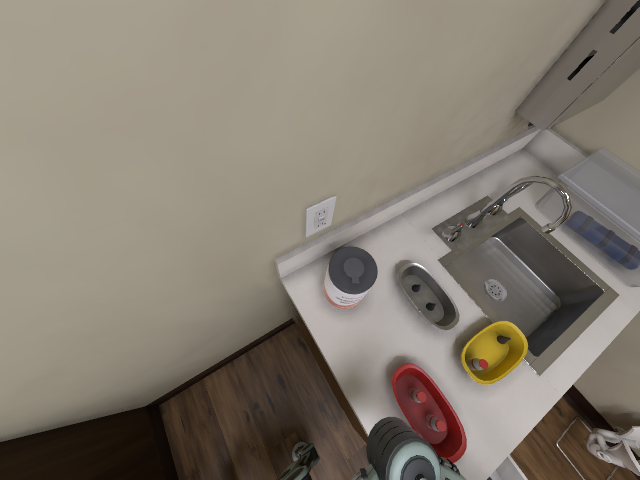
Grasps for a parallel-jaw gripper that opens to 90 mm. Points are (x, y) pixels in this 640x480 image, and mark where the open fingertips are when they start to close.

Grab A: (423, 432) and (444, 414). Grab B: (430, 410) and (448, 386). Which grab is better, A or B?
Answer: A

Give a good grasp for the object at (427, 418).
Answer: [[432, 434], [435, 410]]

